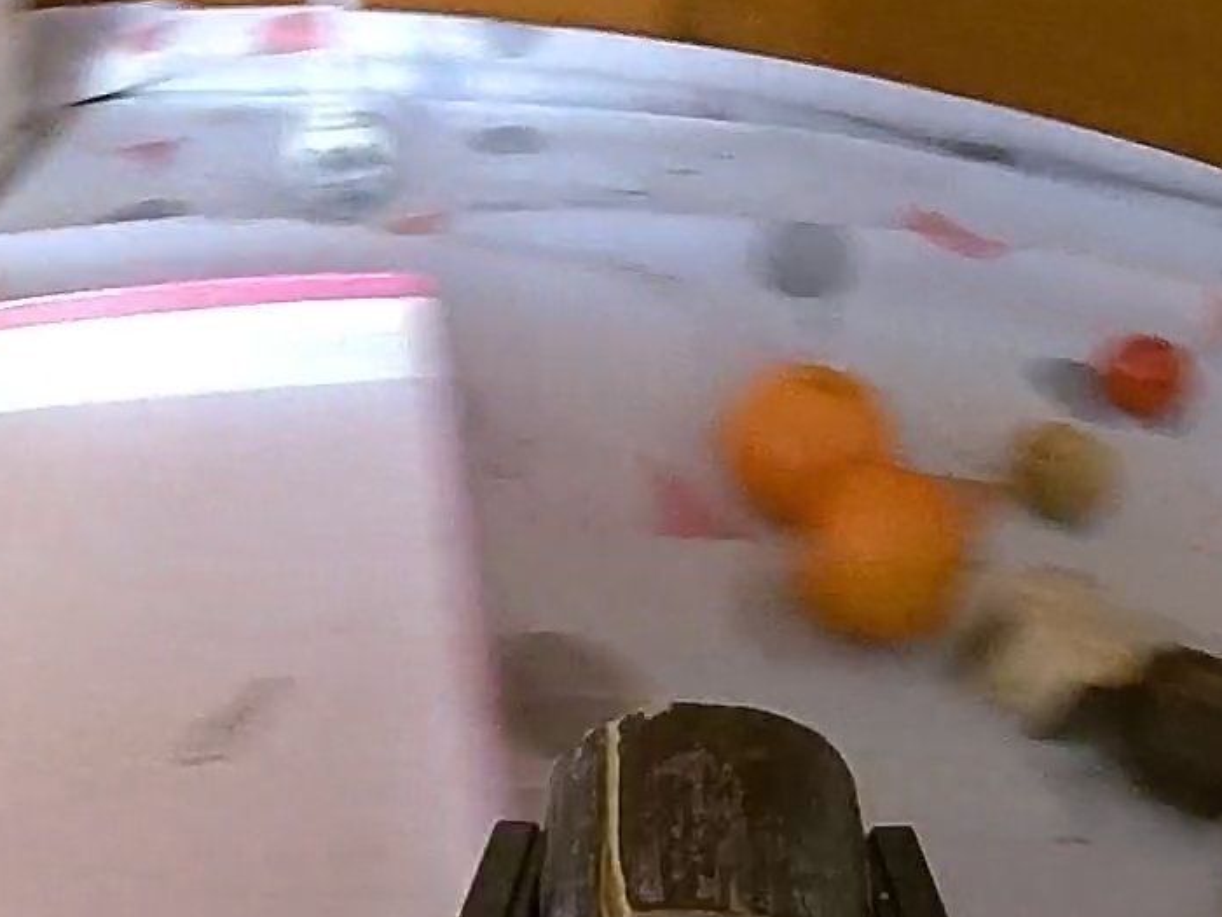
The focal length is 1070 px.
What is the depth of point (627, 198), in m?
0.36
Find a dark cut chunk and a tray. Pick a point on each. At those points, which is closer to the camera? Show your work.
Dark cut chunk: pixel (707, 891), depth ≈ 9.5 cm
Tray: pixel (7, 682), depth ≈ 18.3 cm
Compare the depths: 9.5 < 18.3
Closer: dark cut chunk
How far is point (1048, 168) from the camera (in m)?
0.46
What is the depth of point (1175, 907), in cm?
19.9
